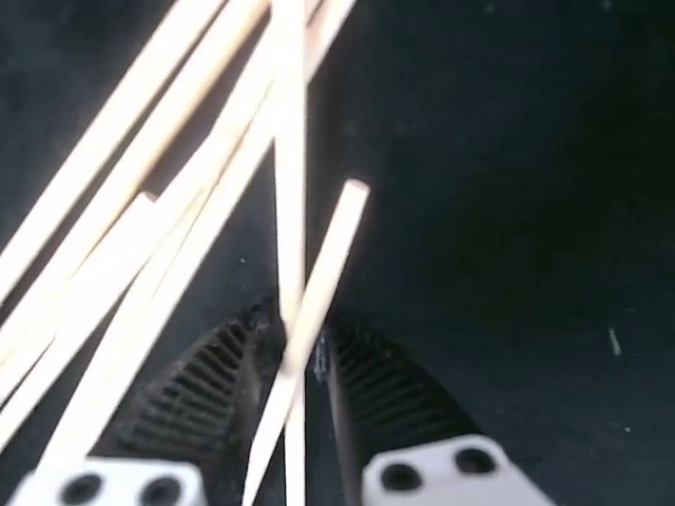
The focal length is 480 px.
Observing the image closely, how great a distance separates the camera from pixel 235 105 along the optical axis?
97mm

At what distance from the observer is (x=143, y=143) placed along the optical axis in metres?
0.101

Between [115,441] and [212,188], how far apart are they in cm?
5.2

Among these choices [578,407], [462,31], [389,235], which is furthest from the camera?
[578,407]

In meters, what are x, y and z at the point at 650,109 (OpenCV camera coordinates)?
(0.064, -0.028, 0.097)

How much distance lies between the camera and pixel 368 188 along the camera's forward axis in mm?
105

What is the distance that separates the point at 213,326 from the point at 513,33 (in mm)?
93

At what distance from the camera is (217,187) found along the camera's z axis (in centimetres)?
10.5

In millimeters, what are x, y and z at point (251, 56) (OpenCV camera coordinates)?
(-15, -37, 93)

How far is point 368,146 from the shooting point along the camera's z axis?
10.0cm

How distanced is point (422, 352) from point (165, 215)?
0.240 feet

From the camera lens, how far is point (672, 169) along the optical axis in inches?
4.04

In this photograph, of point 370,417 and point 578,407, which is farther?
point 578,407

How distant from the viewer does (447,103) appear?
9.6 centimetres

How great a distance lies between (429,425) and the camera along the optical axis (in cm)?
8.7

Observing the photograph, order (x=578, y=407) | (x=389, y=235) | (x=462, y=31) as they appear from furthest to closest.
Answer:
(x=578, y=407)
(x=389, y=235)
(x=462, y=31)

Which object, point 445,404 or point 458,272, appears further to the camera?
point 458,272

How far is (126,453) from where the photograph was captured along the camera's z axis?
7.9 centimetres

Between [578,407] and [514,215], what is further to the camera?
[578,407]

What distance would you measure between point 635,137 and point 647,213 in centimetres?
1.9

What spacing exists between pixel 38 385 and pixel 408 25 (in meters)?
0.132

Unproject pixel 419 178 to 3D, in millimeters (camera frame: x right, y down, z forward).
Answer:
(19, -15, 104)

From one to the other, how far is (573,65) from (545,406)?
0.091m
